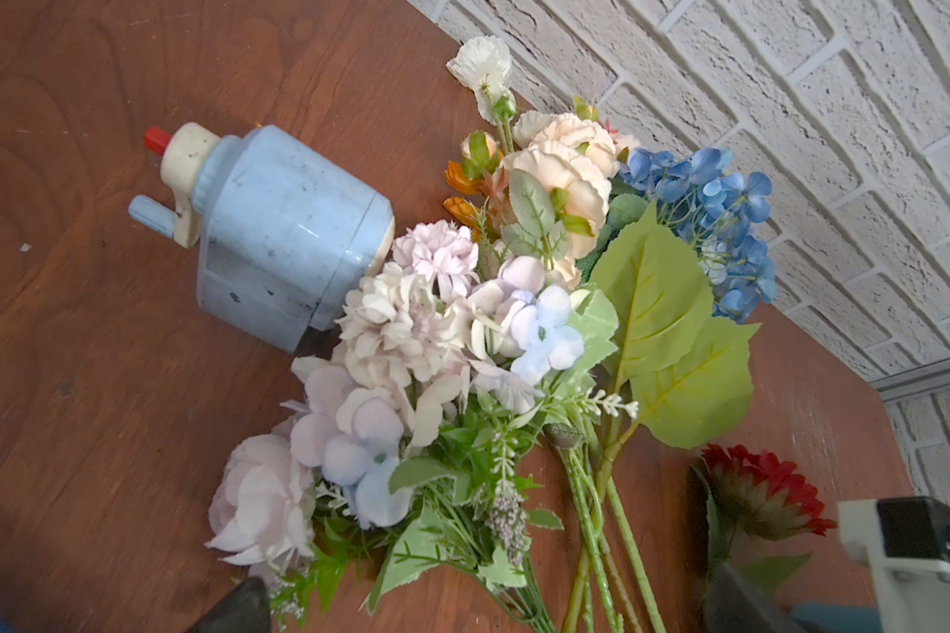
Checking the red-tipped cap against the red flower, the one nearer my gripper is the red-tipped cap.
